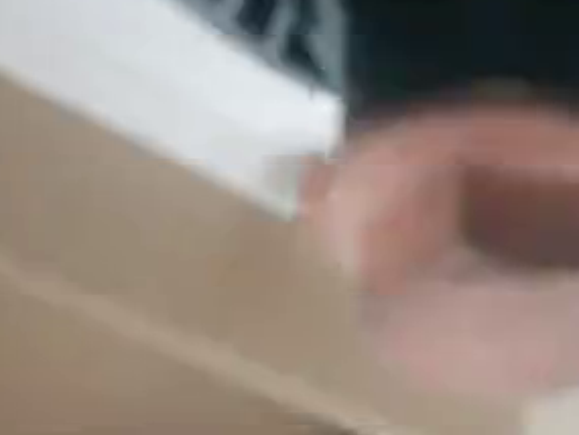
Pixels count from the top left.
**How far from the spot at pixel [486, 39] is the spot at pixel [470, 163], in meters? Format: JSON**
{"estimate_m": 0.014}

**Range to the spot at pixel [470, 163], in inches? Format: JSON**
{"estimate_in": 4.1}

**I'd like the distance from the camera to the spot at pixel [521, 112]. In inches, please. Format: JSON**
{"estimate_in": 3.9}

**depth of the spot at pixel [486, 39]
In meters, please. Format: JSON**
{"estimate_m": 0.103}

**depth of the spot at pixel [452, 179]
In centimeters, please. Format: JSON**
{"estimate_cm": 10.3}

